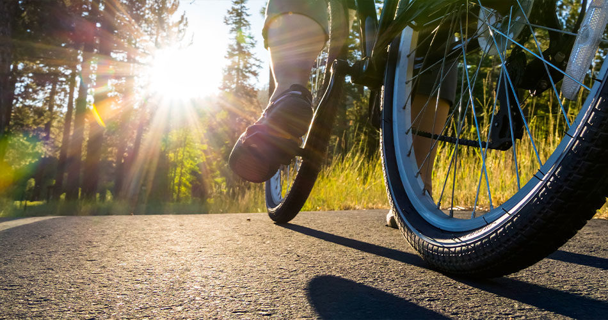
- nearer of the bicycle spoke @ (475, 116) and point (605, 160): point (605, 160)
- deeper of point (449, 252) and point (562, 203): point (449, 252)
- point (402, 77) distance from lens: 745 mm
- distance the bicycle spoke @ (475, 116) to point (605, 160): 173 mm
